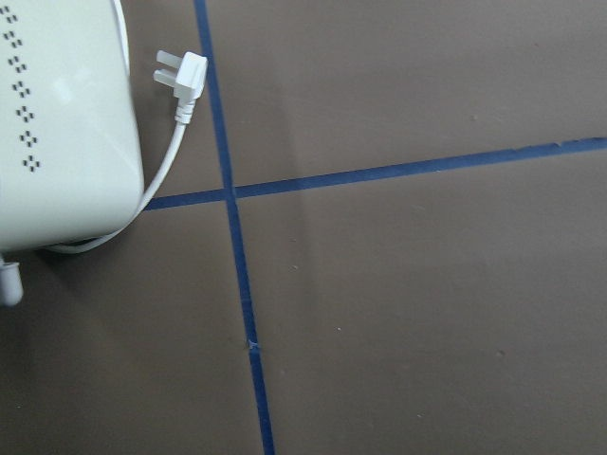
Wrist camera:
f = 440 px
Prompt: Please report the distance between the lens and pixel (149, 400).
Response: 0.403 m

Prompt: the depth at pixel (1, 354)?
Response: 0.418 m

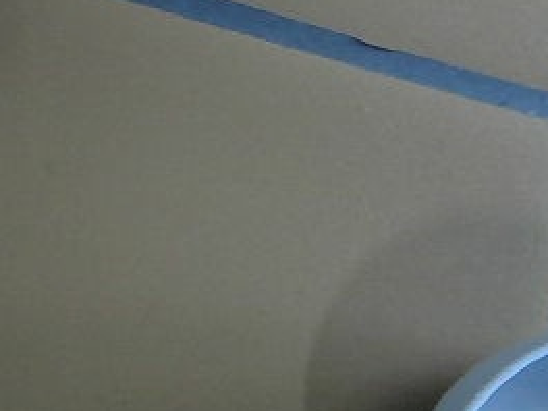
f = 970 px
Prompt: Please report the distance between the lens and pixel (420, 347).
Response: 0.367 m

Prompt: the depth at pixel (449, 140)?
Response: 0.368 m

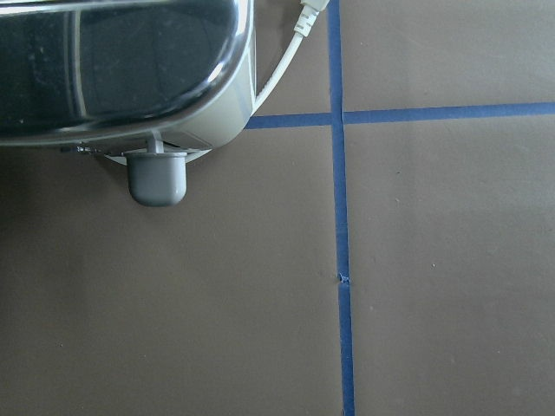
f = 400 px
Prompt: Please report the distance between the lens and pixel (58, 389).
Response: 0.339 m

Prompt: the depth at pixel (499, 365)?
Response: 0.352 m

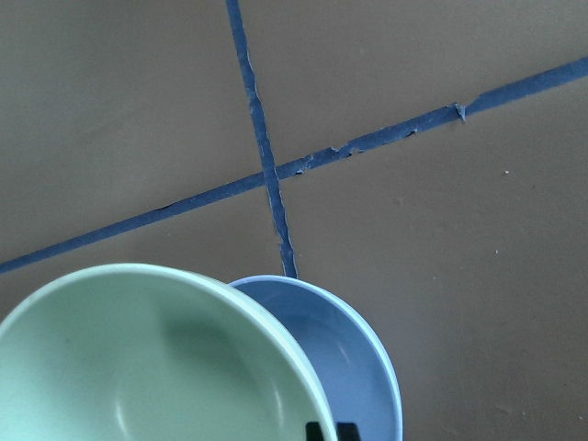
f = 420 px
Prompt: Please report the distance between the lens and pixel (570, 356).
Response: 0.219 m

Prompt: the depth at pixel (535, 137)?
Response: 0.231 m

